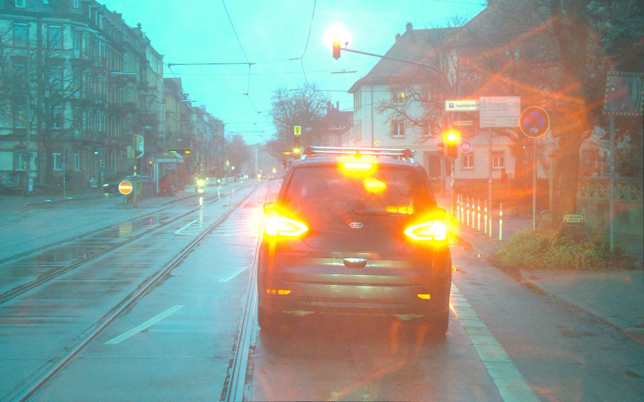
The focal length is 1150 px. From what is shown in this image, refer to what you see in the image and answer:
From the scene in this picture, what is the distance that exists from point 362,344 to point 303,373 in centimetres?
76

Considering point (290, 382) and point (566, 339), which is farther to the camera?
point (566, 339)

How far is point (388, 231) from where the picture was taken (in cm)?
1035

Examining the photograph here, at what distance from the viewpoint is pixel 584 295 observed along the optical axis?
15648 mm

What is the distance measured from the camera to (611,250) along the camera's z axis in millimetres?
19324

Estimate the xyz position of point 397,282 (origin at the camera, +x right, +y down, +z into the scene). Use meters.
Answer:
(0.69, 0.76, 10.27)

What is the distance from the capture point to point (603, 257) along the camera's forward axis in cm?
1904

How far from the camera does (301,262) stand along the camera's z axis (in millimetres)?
10329

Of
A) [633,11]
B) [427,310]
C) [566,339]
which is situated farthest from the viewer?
[633,11]

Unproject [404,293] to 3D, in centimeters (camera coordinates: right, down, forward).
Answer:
(75, 86, 1024)

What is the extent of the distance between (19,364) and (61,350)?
0.68 meters

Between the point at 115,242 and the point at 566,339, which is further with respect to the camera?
the point at 115,242

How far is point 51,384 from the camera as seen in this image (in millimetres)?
8416

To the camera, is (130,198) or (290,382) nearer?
(290,382)

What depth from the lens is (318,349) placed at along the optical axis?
10.3 m

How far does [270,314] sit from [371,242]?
1125 millimetres

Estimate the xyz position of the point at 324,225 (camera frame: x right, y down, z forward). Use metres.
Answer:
(0.05, 0.26, 10.41)

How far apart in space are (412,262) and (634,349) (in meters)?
2.42

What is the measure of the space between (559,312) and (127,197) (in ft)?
132

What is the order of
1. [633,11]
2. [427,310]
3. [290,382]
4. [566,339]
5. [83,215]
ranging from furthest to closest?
[83,215] → [633,11] → [566,339] → [427,310] → [290,382]

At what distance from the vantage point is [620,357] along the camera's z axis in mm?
10389

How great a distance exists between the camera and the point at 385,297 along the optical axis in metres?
10.3

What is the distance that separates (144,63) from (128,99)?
5.87 ft
